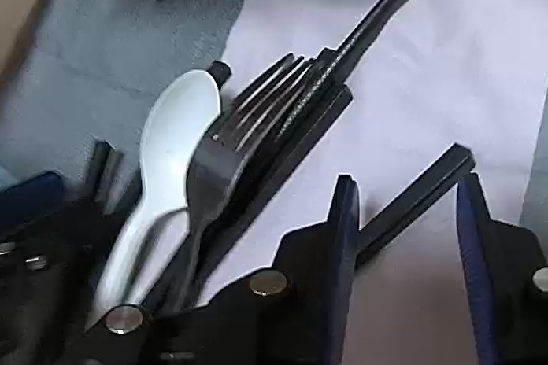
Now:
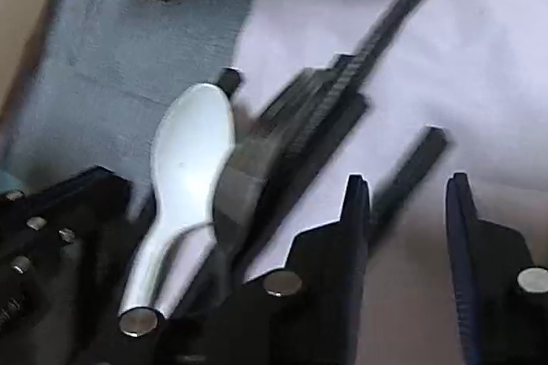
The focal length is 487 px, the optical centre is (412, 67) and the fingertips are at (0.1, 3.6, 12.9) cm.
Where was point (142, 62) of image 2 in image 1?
[132, 56]
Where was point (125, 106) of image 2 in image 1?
[112, 97]
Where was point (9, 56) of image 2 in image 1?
out of view
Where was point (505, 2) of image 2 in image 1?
[480, 5]
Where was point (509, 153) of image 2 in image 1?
[483, 140]
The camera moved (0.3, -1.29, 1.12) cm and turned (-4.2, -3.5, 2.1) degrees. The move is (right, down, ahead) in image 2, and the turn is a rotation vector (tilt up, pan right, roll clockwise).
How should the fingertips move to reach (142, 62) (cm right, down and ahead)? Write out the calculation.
In image 1: (132, 56)
Lens distortion: large, but it mostly cancels out here
Without the rotation = (132, 56) rotated by (4.2, 3.5, -2.1) degrees = (169, 31)
Disparity in y = 31 - 62 = -31 px
Pixels from centre = 31 - 67 = -36 px
Depth = (focal length · move down - pixels from centre · move ahead) / disparity = (487 · (-1.29) - (-36) · 1.12) / (-31) = (-628.23 - (-40.32)) / (-31) = -587.91 / (-31) = 19.0 cm
Right of the camera ≈ -11.8 cm
Down from the camera ≈ -0.2 cm
Offset = (right, down, depth) - fingertips = (-11.8, -0.2, 19.0) - (0.1, 3.6, 12.9) = (-11.9, -3.8, 6.1) cm
Between the fingers? no
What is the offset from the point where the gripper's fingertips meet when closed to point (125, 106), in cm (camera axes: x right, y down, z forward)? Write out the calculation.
In image 1: (112, 97)
Lens distortion: large, but it mostly cancels out here
Without the rotation = (112, 97) rotated by (4.2, 3.5, -2.1) degrees = (153, 71)
Disparity in y = 71 - 106 = -35 px
Pixels from centre = 71 - 67 = 4 px
Depth = (focal length · move down - pixels from centre · move ahead) / disparity = (487 · (-1.29) - 4 · 1.12) / (-35) = (-628.23 - 4.48) / (-35) = -632.71 / (-35) = 18.1 cm
Right of the camera ≈ -12.2 cm
Down from the camera ≈ 1.7 cm
Offset = (right, down, depth) - fingertips = (-12.2, 1.7, 18.1) - (0.1, 3.6, 12.9) = (-12.3, -1.9, 5.2) cm
Between the fingers? no
